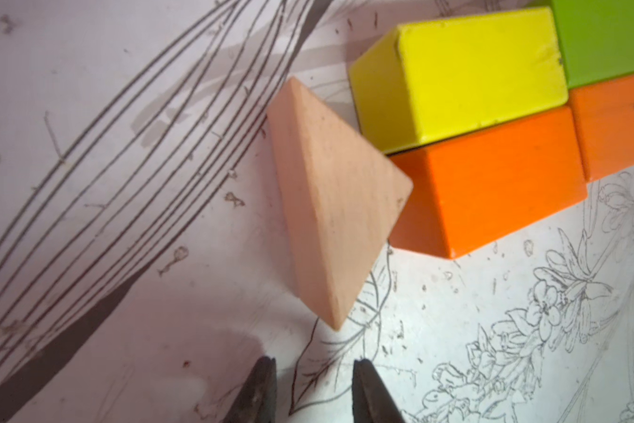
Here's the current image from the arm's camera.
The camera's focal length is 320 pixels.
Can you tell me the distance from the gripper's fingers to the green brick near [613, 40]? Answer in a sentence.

I'd put it at 0.146 m.

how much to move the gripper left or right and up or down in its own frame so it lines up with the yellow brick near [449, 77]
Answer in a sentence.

It's 0.036 m to the right and 0.076 m up in the gripper's frame.

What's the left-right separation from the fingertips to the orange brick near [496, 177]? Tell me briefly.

0.052 m to the right.

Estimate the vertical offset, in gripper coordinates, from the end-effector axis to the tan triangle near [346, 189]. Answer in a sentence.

Move 0.055 m up.

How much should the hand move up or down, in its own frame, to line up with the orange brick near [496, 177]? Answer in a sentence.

The up/down offset of the orange brick near [496, 177] from the tool axis, in gripper coordinates, is 0.051 m up.

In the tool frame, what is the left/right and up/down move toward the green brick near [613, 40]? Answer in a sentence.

To center the green brick near [613, 40] on the tool axis, the gripper moves 0.103 m to the right and 0.084 m up.

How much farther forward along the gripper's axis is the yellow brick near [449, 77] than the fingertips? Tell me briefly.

Looks like 0.029 m.

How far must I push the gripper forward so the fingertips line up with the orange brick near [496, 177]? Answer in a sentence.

That'd be 0.022 m.

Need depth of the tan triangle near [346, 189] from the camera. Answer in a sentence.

The depth is 0.077 m.

